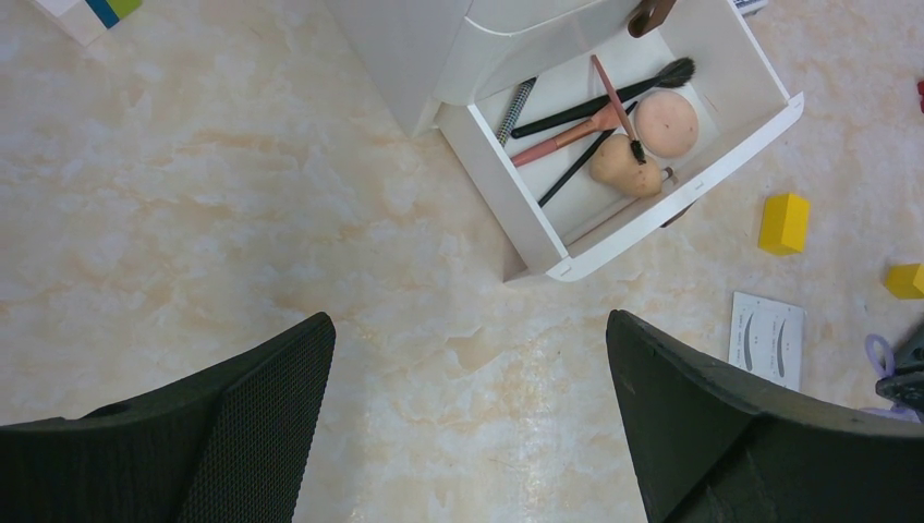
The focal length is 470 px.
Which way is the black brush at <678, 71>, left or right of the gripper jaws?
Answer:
Right
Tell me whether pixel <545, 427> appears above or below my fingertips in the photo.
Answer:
Below
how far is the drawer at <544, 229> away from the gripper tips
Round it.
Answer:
16 cm
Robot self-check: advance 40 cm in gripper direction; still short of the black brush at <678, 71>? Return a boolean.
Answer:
False
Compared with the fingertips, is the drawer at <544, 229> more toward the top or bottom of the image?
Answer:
Top
